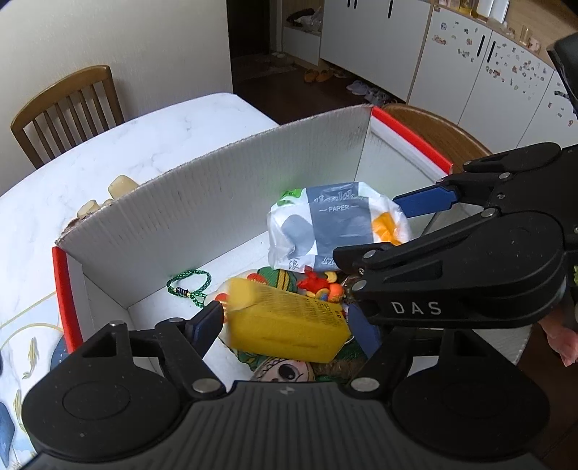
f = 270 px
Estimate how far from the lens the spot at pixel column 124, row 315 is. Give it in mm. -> 199 mm
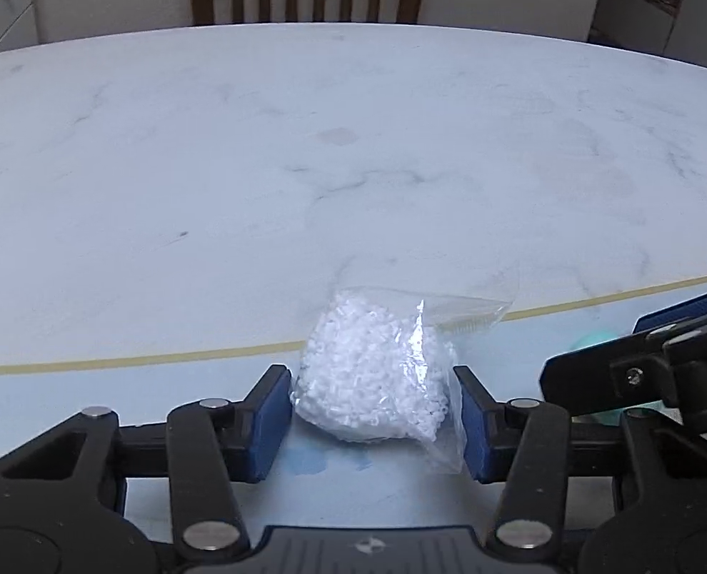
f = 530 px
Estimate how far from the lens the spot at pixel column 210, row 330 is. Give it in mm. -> 191 mm
